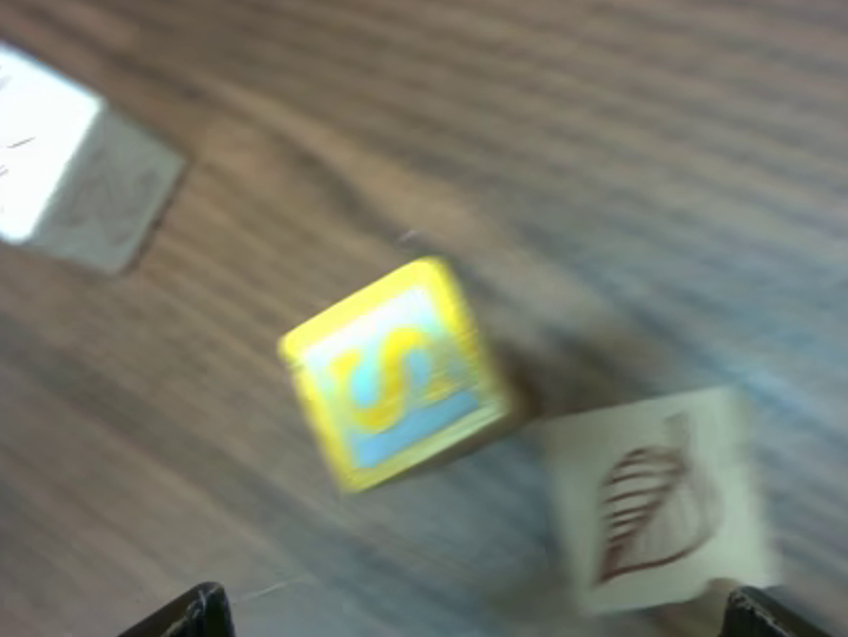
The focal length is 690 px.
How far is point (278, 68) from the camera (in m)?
0.153
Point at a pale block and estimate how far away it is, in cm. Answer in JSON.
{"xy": [658, 511], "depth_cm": 10.1}
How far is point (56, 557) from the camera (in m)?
0.153
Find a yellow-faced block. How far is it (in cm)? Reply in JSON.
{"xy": [404, 394], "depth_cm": 11.0}
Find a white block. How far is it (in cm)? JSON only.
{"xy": [34, 161], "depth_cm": 12.7}
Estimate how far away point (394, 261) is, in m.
0.144
